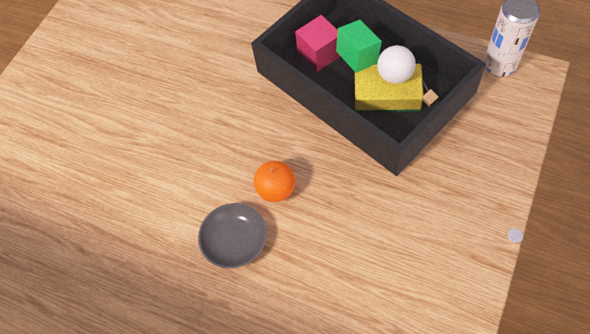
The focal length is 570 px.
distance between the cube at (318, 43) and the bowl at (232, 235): 33.4 cm.
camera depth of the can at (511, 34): 83.6 cm.
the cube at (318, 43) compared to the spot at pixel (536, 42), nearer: The cube at (318, 43).
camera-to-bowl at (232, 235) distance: 83.3 cm.
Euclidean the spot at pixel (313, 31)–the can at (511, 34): 30.1 cm.
